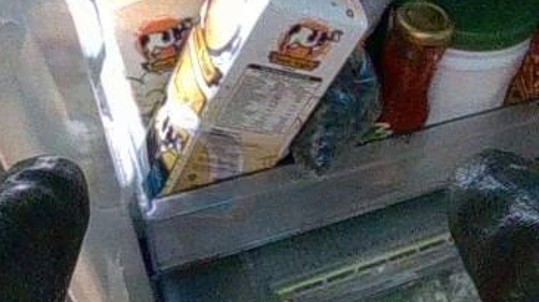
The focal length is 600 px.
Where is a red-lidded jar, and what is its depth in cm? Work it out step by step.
Pixel: (409, 62)
Endpoints: (397, 132), (426, 1)
Apparent size = √((426 − 397)² + (132 − 1)²) = 134 px
True size ≈ 9.7 cm
Depth = focal length × true size ÷ apparent size = 600 × 9.7 ÷ 134 = 43.4 cm
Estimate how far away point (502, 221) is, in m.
0.08
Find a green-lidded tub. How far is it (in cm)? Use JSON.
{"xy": [491, 25], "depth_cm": 40.7}
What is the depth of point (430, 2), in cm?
41.4
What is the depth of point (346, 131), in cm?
40.0
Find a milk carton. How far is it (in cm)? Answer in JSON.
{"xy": [254, 69], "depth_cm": 34.0}
